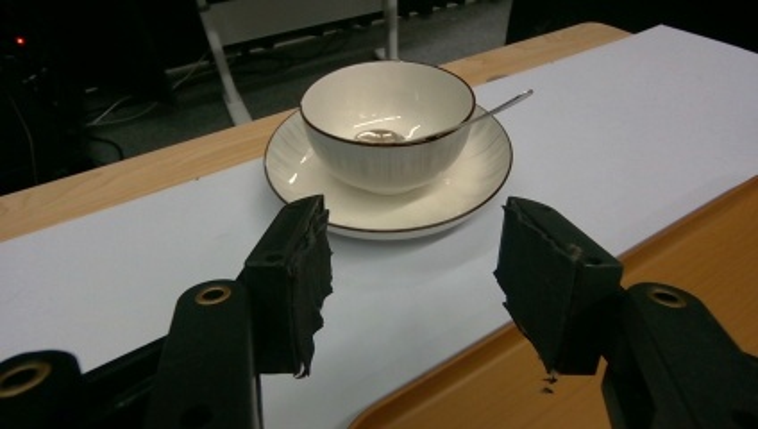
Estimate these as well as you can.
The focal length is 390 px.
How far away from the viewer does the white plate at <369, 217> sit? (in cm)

about 27.5 centimetres

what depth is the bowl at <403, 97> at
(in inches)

about 11.9 inches

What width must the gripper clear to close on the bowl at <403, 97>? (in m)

about 0.099 metres

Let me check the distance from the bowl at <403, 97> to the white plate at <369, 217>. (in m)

about 0.101 metres

